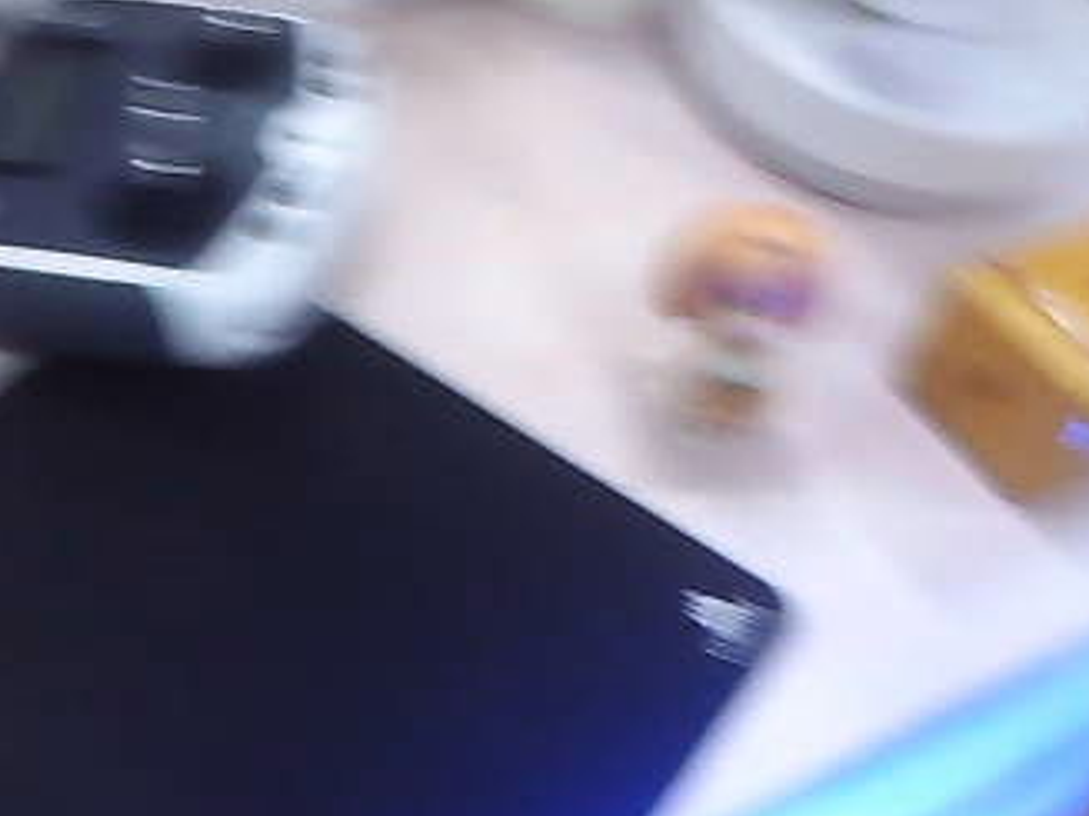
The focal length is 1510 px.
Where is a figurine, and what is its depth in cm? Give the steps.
Pixel: (740, 271)
Edge pixels: (683, 406), (776, 207)
Size in pixels = √((776 − 683)² + (406 − 207)²) = 220 px
Actual size ≈ 7.5 cm
Distance = focal length × actual size / size in pixels = 1510 × 7.5 / 220 = 51.5 cm
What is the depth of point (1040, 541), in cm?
56.2
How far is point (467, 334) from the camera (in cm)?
57.8
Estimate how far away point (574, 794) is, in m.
0.456
